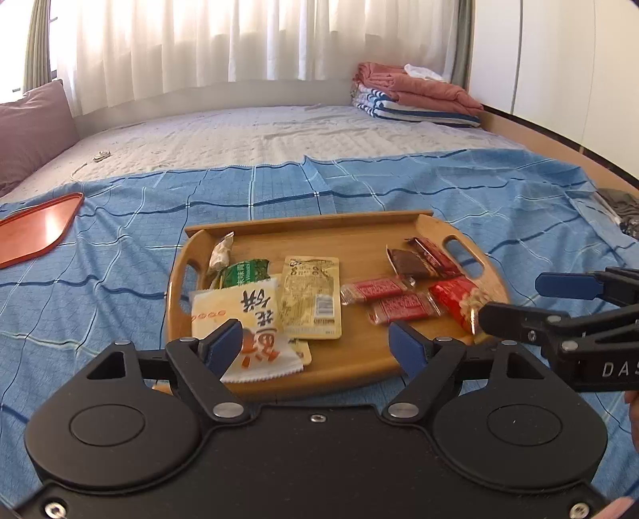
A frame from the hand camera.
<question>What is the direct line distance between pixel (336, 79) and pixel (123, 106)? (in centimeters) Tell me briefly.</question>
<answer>The straight-line distance between pixel (336, 79) and pixel (123, 106) is 110.9 cm.</answer>
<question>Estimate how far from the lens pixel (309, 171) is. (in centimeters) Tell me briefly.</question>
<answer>In this image, the depth of pixel (309, 171) is roughly 59.3 cm.</answer>
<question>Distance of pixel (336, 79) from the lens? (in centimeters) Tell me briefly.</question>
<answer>The range from the camera to pixel (336, 79) is 135.7 cm.</answer>
